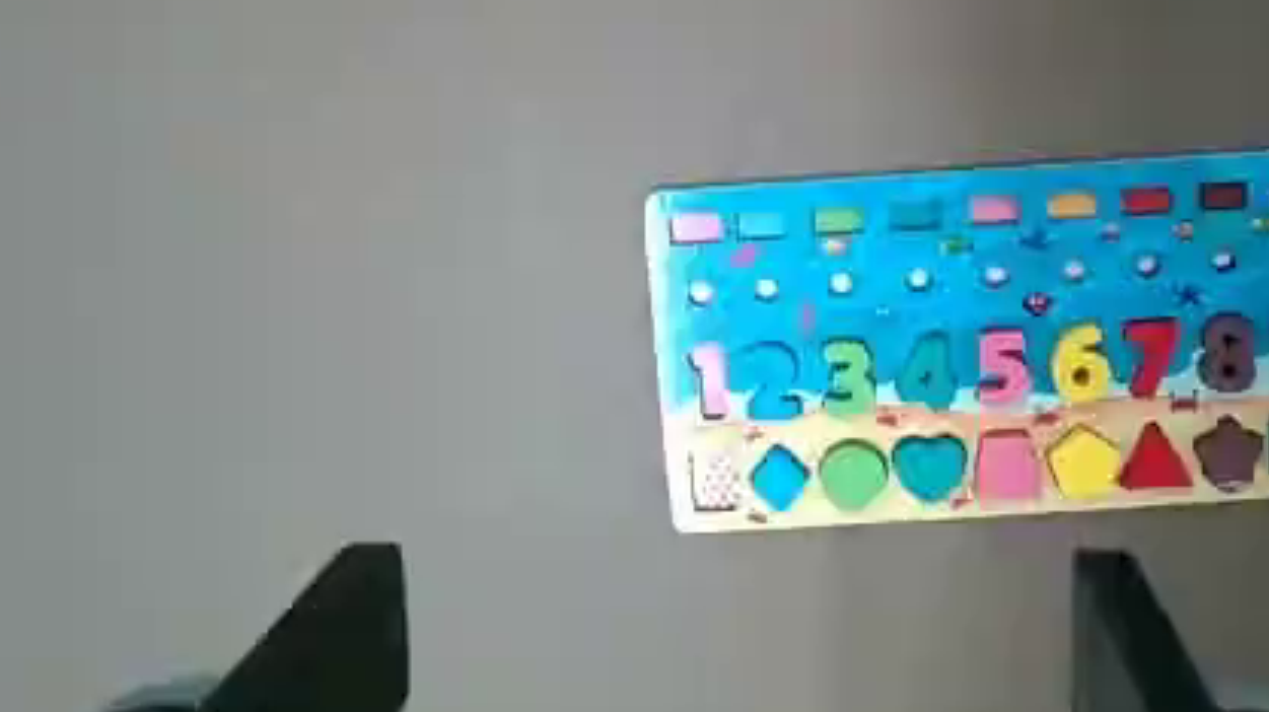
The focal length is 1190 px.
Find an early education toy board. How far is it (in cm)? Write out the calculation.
Location: (1246, 324)
Endpoints: (1095, 163), (1116, 506)
Size in pixels = √((1116 − 1095)² + (506 − 163)²) = 344 px
Actual size ≈ 17.9 cm
Depth = focal length × actual size ÷ size in pixels = 1190 × 17.9 ÷ 344 = 61.9 cm
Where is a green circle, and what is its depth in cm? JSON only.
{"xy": [853, 473], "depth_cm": 60.6}
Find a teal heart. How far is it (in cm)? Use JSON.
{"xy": [929, 467], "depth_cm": 60.5}
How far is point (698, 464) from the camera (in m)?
0.607
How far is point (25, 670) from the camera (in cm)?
63.2
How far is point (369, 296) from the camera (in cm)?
60.1
